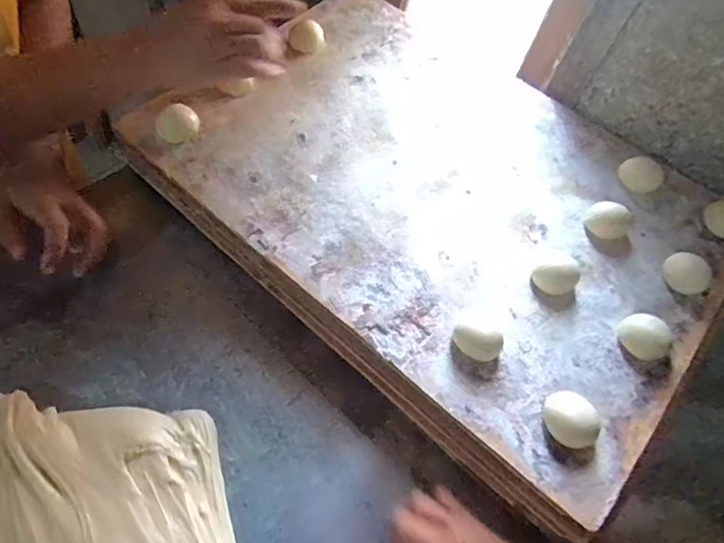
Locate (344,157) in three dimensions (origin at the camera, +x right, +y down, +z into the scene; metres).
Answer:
(-0.021, -0.128, 0.581)

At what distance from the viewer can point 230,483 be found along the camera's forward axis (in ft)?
1.445

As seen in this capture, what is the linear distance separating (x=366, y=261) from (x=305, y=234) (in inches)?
2.67

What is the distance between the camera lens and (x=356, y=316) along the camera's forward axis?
0.476m

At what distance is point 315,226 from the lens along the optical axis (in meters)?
0.526

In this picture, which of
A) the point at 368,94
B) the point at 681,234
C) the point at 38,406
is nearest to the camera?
the point at 38,406

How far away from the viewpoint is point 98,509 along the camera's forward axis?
15.37 inches

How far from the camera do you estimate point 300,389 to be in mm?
497

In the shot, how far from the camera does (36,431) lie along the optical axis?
41.6 cm

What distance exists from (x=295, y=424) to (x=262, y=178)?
257 mm

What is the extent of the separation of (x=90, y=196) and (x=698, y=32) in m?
0.691

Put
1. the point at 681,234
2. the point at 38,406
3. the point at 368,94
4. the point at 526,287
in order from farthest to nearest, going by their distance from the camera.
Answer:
the point at 368,94
the point at 681,234
the point at 526,287
the point at 38,406

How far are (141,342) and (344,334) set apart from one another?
8.25 inches

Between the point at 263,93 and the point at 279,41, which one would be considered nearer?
the point at 279,41

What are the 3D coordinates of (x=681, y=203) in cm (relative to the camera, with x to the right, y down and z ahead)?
(35.9, -7.7, 61.0)

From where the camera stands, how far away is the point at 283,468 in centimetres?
45.6

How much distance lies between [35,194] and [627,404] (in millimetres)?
582

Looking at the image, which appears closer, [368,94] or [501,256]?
[501,256]

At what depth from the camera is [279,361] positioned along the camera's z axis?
1.673ft

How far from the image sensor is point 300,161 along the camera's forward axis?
0.571 meters

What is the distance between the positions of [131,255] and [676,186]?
0.632 m

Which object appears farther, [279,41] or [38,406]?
[279,41]

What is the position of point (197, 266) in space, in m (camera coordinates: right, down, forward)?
(-0.183, -0.006, 0.565)
